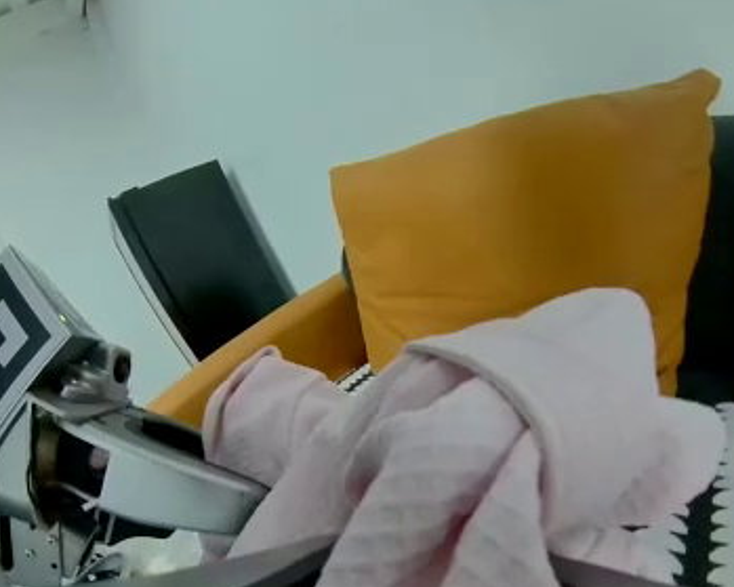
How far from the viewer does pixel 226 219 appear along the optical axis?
1.176 metres

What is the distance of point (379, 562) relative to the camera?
0.054 m

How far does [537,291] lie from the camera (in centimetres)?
33.4

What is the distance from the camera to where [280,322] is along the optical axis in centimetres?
65.8

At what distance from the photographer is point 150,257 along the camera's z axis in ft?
3.225

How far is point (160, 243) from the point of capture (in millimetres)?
1008
